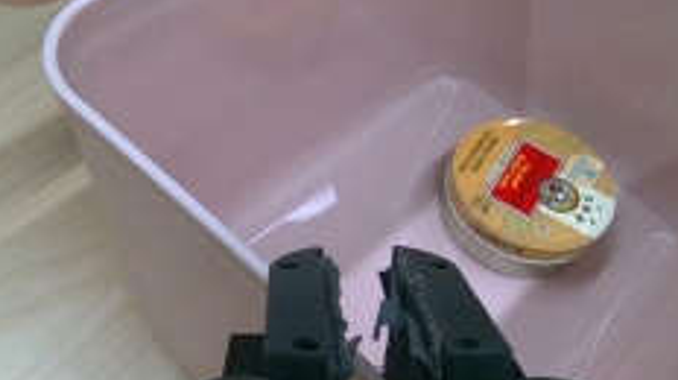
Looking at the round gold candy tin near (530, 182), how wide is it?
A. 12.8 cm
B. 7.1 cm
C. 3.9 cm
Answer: B
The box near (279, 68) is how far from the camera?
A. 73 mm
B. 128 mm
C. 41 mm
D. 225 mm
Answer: D
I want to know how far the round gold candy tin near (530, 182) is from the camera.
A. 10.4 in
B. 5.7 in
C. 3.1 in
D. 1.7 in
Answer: A
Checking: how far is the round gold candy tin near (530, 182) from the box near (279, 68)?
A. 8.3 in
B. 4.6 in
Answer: B
